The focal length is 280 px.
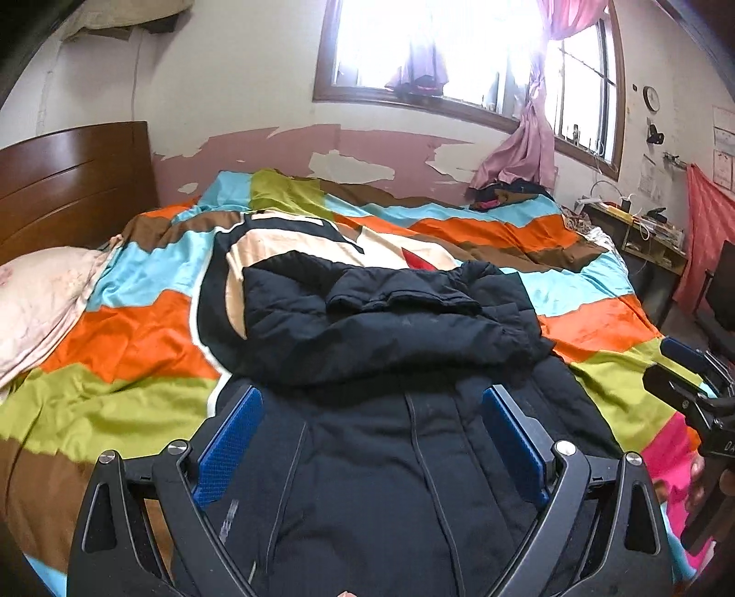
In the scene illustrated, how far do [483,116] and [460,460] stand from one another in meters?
1.359

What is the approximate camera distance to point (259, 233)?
0.583 meters

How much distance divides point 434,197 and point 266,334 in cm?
111.0

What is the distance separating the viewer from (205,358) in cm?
38.5

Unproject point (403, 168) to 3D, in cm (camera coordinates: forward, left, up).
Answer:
(114.7, -15.5, 63.0)

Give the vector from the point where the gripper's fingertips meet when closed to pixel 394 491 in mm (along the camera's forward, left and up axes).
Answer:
(80, -23, -126)

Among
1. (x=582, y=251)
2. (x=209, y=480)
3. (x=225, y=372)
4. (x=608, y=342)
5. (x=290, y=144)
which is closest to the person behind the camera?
(x=209, y=480)

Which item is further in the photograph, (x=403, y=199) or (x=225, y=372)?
(x=403, y=199)

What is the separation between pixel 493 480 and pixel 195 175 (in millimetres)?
1533

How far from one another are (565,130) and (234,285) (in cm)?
179.5

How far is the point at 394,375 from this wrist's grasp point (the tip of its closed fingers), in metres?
0.238

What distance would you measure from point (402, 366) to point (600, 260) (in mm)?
933

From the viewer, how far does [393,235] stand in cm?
77.6

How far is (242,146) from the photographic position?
1036 millimetres

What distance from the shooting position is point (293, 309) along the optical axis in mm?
408

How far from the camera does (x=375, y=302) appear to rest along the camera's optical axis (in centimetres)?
42.4

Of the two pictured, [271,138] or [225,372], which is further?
[271,138]

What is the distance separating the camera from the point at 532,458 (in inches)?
2.59

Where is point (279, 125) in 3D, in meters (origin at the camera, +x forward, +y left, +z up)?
(1.005, 0.395, 0.810)

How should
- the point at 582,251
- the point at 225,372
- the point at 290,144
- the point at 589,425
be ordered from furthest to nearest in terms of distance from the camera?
the point at 290,144 → the point at 582,251 → the point at 225,372 → the point at 589,425

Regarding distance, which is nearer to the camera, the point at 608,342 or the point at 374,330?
the point at 374,330

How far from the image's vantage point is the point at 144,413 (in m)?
0.272

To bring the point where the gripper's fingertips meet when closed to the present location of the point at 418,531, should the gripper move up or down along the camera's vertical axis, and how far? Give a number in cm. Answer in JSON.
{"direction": "down", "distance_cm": 13.8}

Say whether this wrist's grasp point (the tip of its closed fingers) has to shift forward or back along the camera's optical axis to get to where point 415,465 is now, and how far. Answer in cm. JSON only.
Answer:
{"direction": "forward", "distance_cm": 11.6}

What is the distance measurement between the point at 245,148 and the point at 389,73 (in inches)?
29.17

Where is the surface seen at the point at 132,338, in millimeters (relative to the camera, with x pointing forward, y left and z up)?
(364, 417, -52)

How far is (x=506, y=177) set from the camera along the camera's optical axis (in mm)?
1091
